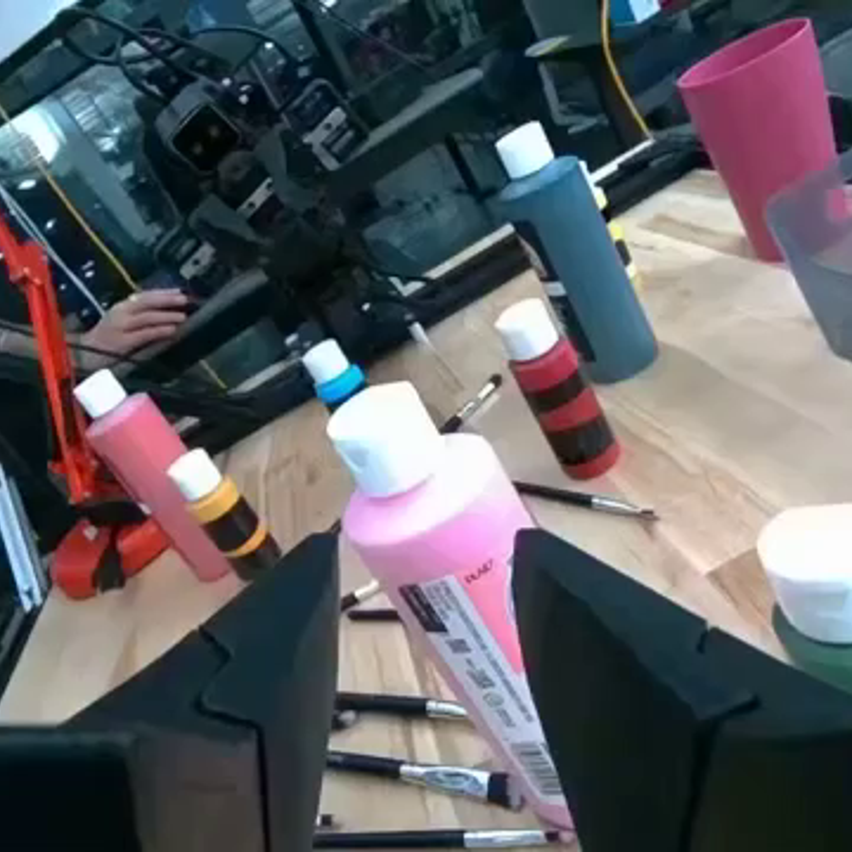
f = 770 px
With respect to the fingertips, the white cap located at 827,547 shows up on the right side of the frame.
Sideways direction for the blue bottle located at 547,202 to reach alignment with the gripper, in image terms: left.
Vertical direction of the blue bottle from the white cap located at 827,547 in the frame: up
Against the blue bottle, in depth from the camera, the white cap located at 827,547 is closer.
